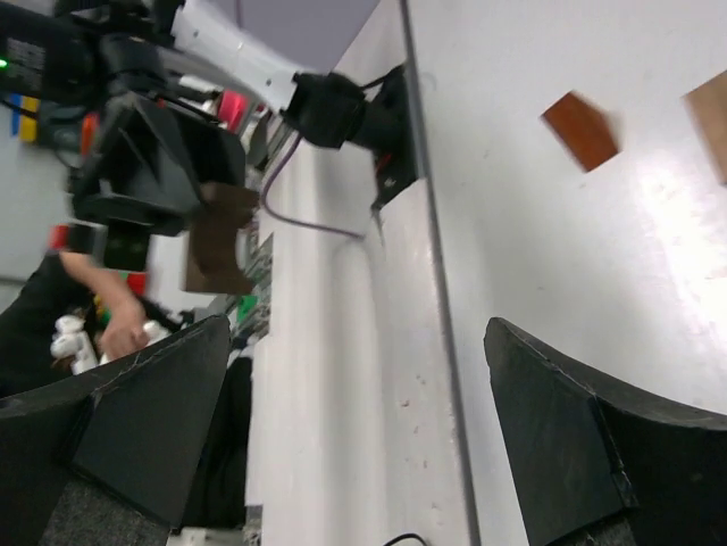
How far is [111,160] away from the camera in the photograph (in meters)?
0.277

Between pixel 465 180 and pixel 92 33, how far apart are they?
35.6 cm

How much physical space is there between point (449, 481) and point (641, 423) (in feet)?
1.271

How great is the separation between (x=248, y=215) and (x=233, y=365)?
93.3 centimetres

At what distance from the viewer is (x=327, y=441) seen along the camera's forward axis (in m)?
0.637

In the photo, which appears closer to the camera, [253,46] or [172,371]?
[172,371]

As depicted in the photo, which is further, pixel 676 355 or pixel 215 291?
pixel 676 355

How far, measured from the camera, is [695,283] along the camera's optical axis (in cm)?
27.4

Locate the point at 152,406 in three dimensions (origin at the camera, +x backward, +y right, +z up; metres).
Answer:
(-0.099, -0.049, -0.030)

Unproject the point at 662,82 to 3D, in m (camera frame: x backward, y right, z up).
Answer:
(-0.316, 0.208, 0.135)

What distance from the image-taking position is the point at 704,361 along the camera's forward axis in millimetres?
262

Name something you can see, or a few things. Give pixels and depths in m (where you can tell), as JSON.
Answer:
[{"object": "tan block", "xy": [712, 108]}, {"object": "reddish-brown wedge", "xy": [579, 131], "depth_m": 0.337}]

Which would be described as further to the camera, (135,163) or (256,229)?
(256,229)

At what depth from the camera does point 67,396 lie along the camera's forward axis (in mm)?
80

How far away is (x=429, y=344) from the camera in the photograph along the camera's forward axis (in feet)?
1.550

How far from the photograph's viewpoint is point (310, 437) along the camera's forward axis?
685 millimetres

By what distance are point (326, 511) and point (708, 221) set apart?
0.557 metres

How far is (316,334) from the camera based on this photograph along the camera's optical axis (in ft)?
2.411
